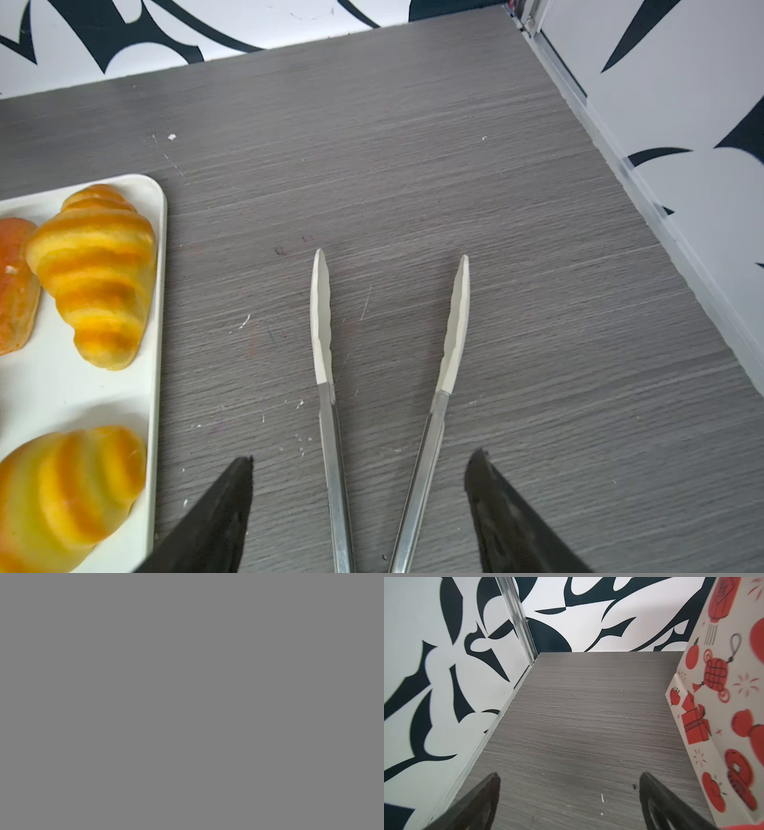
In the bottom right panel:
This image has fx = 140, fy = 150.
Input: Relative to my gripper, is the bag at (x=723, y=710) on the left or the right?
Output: Right
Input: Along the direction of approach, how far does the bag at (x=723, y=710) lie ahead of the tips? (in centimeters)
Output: About 7.4 cm
